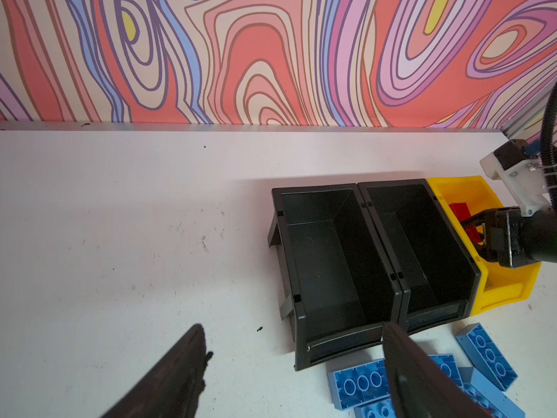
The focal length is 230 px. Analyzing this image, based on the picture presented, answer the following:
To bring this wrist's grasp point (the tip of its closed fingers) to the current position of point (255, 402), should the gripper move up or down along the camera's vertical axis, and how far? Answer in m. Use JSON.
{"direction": "down", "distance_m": 0.137}

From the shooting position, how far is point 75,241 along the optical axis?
303 mm

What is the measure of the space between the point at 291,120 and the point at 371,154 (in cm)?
18.1

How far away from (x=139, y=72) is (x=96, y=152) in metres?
0.131

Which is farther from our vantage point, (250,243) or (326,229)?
(326,229)

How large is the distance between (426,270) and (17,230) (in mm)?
538

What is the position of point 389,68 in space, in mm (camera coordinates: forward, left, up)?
(445, -222, 261)

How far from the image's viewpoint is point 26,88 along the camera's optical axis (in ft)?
1.201

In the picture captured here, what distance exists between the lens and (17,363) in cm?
24.1

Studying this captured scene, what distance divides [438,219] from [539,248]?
0.338 feet

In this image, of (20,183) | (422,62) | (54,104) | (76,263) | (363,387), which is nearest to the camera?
(363,387)

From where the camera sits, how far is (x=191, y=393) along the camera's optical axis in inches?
3.39

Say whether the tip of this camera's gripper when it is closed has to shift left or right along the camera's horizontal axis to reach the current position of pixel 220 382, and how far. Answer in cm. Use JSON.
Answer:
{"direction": "left", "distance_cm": 6.5}

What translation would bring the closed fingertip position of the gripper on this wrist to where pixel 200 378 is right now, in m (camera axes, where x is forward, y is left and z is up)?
(-0.001, 0.036, -0.012)

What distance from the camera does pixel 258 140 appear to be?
441mm

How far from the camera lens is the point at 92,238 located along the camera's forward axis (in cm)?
30.8

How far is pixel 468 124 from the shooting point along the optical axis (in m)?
0.618

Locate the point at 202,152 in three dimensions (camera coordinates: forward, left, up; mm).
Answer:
(405, 127, 90)

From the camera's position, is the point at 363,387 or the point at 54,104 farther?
the point at 54,104

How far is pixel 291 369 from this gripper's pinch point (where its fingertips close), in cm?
20.8

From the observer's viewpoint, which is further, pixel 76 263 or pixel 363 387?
pixel 76 263

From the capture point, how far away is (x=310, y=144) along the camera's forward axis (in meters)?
0.459

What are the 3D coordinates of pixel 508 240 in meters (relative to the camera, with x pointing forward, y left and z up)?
(0.265, -0.280, -0.036)

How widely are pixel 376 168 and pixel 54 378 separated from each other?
51.4 centimetres

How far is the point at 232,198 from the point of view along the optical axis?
0.368m

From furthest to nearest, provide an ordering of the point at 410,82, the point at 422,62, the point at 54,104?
the point at 410,82
the point at 422,62
the point at 54,104

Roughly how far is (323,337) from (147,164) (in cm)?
34.0
